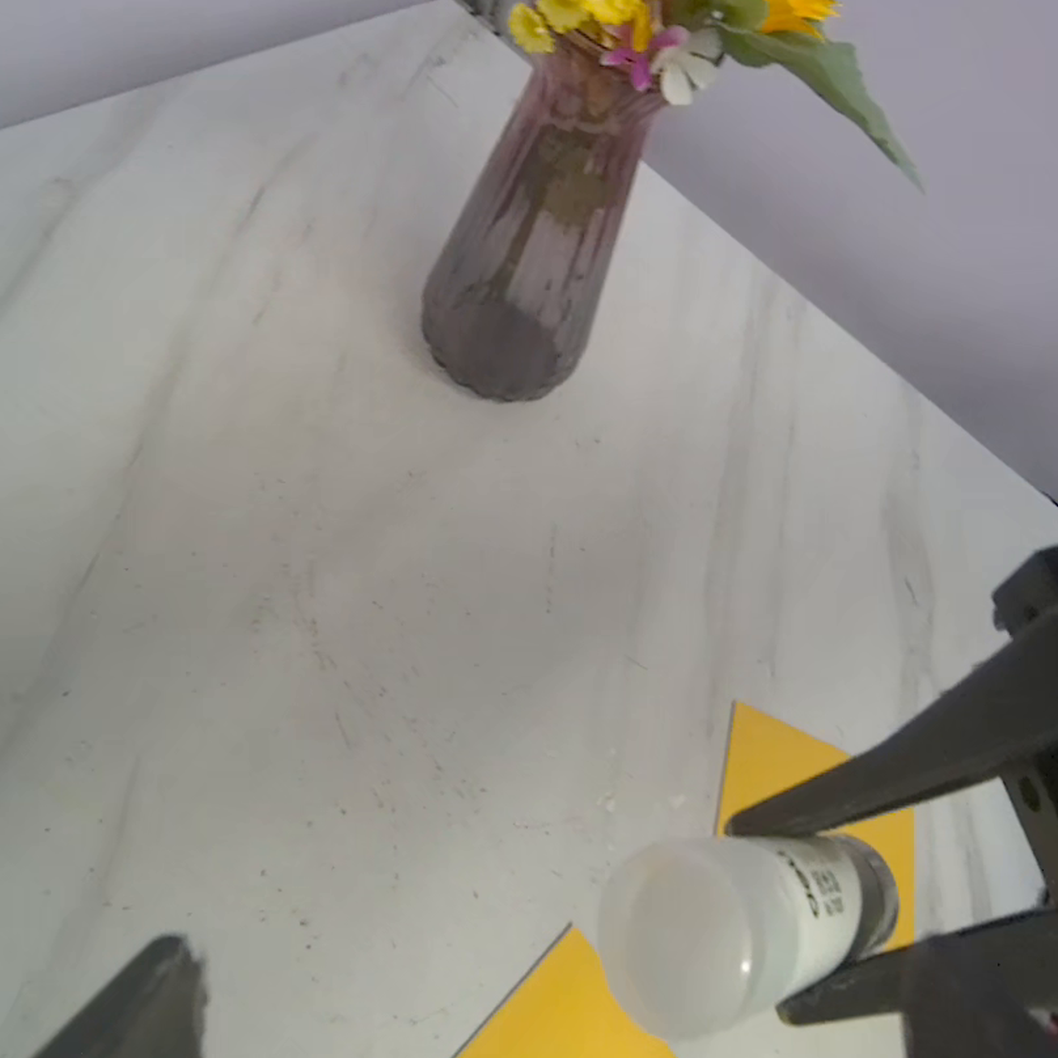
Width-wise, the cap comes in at 24 mm.
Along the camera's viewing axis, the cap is 132 mm out.
